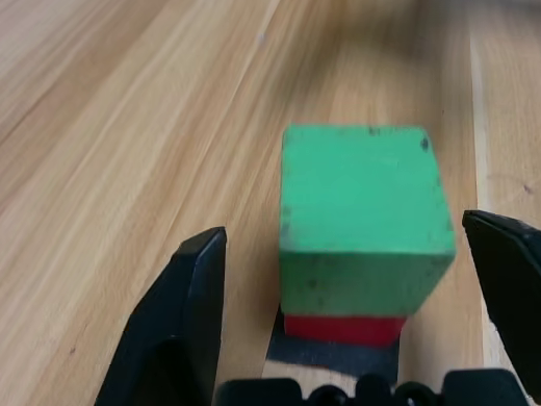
Query: Is point (7, 174) less than 100 mm away from where the picture was taken? (Y/N)
Result: N.
Query: depth of point (197, 333)
Result: The range from the camera to point (197, 333) is 83 mm.
Query: Which is the far one, point (148, 330) or point (359, 372)?
Result: Comparing how far point (148, 330) and point (359, 372) are from the camera, the farther is point (359, 372).
Query: Point (403, 40) nearer to the lens than point (217, 289)? (Y/N)
Result: N.
Query: How far off is point (164, 52) from whoever took this picture?
Result: As far as I can tell, point (164, 52) is 262 mm from the camera.
Query: How far is it from point (148, 330) over to point (197, 333)?
Result: The direct distance between point (148, 330) and point (197, 333) works out to 10 mm.
